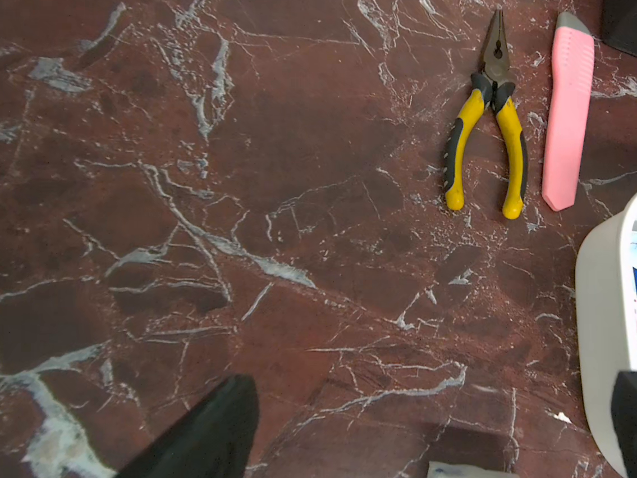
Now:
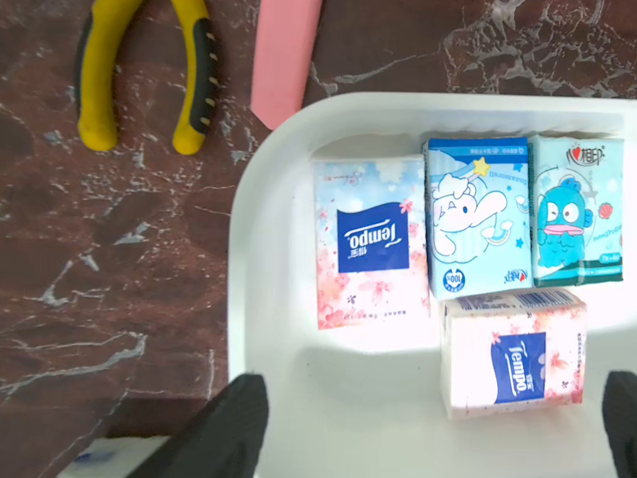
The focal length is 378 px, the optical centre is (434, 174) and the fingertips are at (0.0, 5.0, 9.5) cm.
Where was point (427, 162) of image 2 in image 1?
out of view
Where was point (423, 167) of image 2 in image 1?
out of view
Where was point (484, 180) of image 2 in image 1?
out of view
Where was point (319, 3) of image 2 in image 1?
[585, 130]
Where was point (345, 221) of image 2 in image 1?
out of view
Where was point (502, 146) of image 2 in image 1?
out of view
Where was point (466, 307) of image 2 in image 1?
out of view
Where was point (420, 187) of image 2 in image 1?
out of view
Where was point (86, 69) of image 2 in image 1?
[458, 153]
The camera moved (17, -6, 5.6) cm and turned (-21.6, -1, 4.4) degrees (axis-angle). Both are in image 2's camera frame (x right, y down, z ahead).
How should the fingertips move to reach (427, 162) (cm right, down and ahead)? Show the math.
Same point in image 1: out of view, so can't triangulate
Depth: about 18.6 cm
Right of the camera = (x - centre x) * depth / focal length = (427 - 434) * 18.6 / 378 = -0.3 cm
Down from the camera = (y - centre y) * depth / focal length = (162 - 174) * 18.6 / 378 = -0.6 cm
Offset = (right, down, depth) - fingertips = (-0.3, -0.6, 18.6) - (0.0, 5.0, 9.5) = (-0.3, -5.6, 9.1) cm
Would closing now pinch that exact spot? no
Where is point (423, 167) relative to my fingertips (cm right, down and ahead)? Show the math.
Same point in image 1: out of view, so can't triangulate
Depth: about 18.4 cm
Right of the camera = (x - centre x) * depth / focal length = (423 - 434) * 18.4 / 378 = -0.5 cm
Down from the camera = (y - centre y) * depth / focal length = (167 - 174) * 18.4 / 378 = -0.3 cm
Offset = (right, down, depth) - fingertips = (-0.5, -0.3, 18.4) - (0.0, 5.0, 9.5) = (-0.5, -5.3, 8.9) cm
Would closing now pinch that exact spot? no
